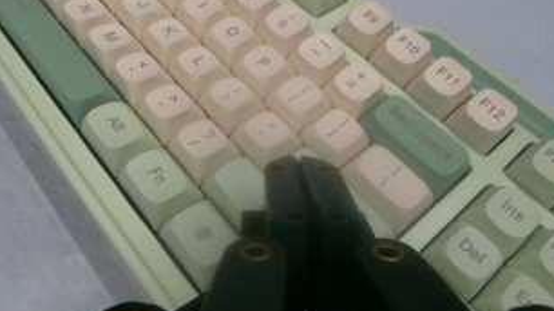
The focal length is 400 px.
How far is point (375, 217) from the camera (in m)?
0.119
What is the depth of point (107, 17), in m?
0.150
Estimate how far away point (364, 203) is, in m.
0.122
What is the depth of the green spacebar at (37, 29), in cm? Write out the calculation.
Real span ≈ 1.7 cm
Edge pixels: (16, 47), (53, 17)
Span in the image = √((53 − 16)² + (47 − 17)²) = 48 px
Distance = focal length × real span ÷ span in the image = 400 × 1.7 ÷ 48 = 14.2 cm
